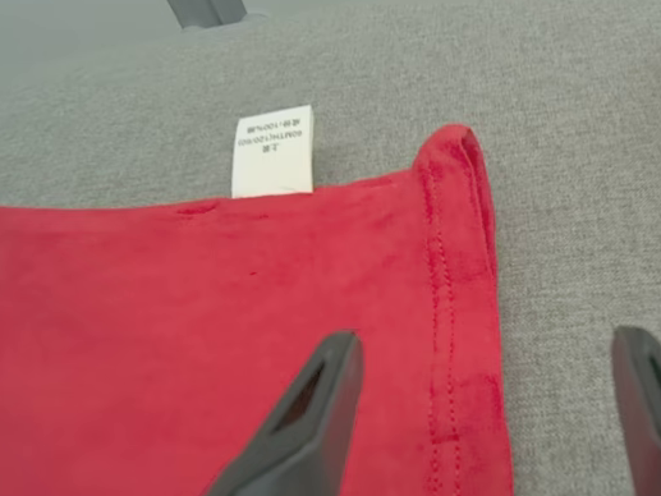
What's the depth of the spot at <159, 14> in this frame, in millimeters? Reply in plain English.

Estimated at 696 mm.

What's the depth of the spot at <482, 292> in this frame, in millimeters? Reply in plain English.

Estimated at 163 mm.

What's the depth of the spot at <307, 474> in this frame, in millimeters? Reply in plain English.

Estimated at 83 mm.

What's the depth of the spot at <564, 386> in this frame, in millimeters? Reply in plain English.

Estimated at 144 mm.

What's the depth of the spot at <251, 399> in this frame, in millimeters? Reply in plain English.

Estimated at 171 mm.

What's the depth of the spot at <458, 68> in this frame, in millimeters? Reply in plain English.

Estimated at 253 mm.

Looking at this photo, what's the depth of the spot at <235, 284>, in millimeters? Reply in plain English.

I'd say 201 mm.

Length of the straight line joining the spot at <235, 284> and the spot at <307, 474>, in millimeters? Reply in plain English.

About 122 mm, straight-line.

